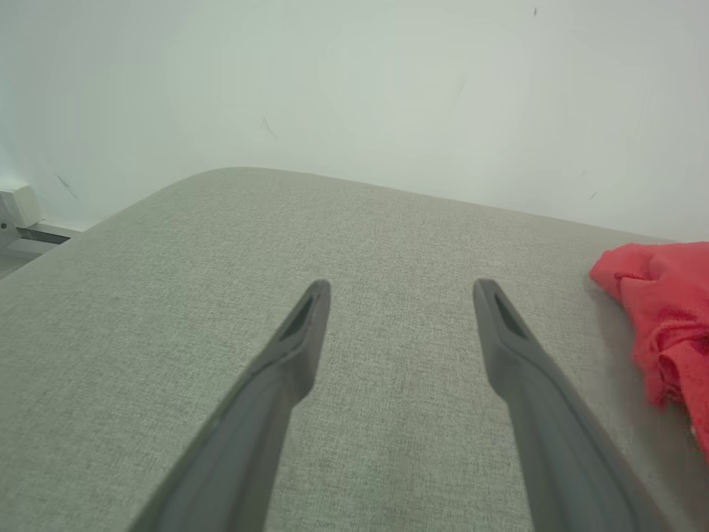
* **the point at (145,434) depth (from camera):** 18.5 cm
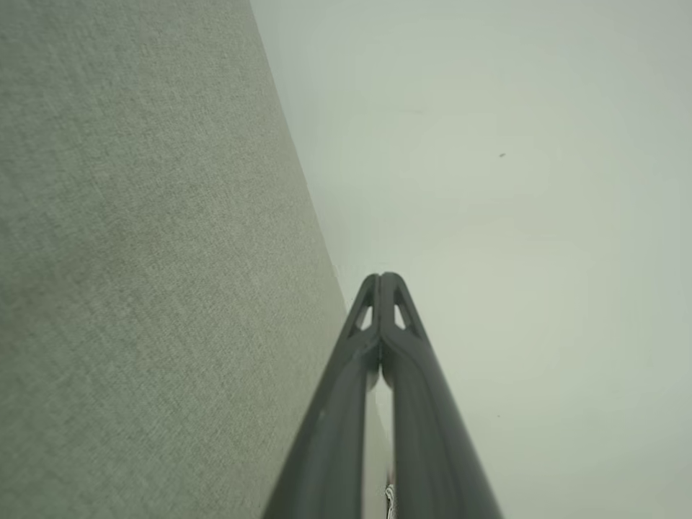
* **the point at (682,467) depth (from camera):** 67.2 cm
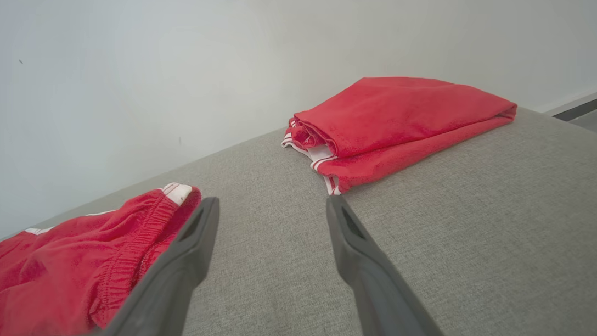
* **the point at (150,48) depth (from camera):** 50.4 cm
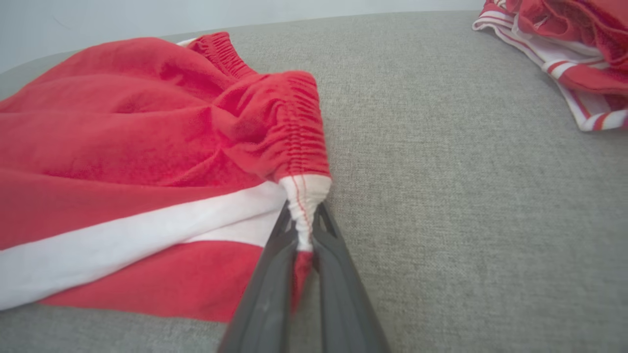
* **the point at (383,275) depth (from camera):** 9.4 cm
